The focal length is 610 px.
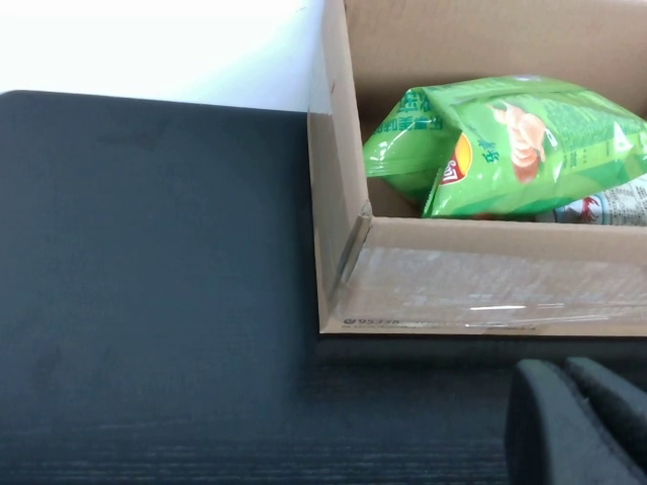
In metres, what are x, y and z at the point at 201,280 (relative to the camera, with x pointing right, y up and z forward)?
(-0.087, -0.022, 0.451)

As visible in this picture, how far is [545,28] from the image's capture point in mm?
470

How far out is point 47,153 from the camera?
0.494 m

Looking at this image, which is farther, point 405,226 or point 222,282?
point 222,282

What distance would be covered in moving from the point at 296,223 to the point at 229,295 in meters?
0.085

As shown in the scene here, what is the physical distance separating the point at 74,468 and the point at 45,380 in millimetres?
61

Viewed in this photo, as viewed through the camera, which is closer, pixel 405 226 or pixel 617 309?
pixel 405 226

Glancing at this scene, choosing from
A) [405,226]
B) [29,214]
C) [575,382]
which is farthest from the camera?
[29,214]

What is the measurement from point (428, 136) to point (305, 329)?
16.1 centimetres

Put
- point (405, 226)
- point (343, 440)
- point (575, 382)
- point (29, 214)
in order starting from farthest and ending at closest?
point (29, 214) → point (343, 440) → point (405, 226) → point (575, 382)

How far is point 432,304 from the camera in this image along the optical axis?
394 millimetres

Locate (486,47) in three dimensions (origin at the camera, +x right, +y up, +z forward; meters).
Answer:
(0.131, 0.160, 0.483)

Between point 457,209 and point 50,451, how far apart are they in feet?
0.923

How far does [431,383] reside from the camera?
43.4cm

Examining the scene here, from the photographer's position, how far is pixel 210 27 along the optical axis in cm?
47.6

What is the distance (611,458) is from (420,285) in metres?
0.291

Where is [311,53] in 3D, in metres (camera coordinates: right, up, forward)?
(-0.006, 0.162, 0.501)

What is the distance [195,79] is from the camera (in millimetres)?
520

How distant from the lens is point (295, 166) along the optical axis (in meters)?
0.527

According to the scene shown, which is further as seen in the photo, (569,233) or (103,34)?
(103,34)

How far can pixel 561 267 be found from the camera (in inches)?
14.06

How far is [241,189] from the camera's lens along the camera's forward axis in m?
0.504

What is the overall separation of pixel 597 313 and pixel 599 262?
0.253 ft
